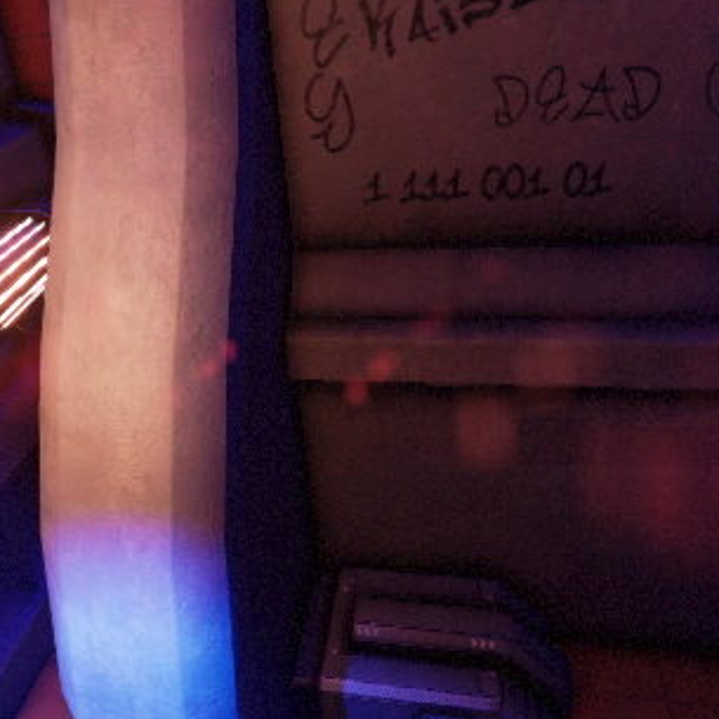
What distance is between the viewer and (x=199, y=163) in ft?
13.8

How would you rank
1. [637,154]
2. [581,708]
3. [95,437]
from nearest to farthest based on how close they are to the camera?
[95,437]
[637,154]
[581,708]

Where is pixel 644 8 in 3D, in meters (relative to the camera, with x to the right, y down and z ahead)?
(1.99, -2.49, 5.62)

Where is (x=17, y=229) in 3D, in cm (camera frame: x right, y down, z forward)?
(-339, -128, 715)

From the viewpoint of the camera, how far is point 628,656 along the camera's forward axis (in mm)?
8306

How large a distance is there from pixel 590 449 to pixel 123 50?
521cm

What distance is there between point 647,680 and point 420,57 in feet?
21.3

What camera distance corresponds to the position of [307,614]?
739 cm

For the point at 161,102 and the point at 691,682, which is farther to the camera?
the point at 691,682

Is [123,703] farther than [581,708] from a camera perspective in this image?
No

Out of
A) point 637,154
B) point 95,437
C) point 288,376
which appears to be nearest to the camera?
point 95,437

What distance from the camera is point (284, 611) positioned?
22.1 feet

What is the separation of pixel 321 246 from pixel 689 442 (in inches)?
145

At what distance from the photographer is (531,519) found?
25.2 feet

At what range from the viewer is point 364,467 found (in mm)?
7598

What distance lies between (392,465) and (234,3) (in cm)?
461

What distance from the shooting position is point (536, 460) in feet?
23.9

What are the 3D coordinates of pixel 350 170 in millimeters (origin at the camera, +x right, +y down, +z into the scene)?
(-108, -1601, 6461)

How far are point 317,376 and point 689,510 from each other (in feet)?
12.2

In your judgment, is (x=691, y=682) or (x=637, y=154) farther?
(x=691, y=682)

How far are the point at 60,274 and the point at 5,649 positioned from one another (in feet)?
17.8

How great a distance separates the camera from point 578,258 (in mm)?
6544

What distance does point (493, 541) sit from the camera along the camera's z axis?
25.9 ft
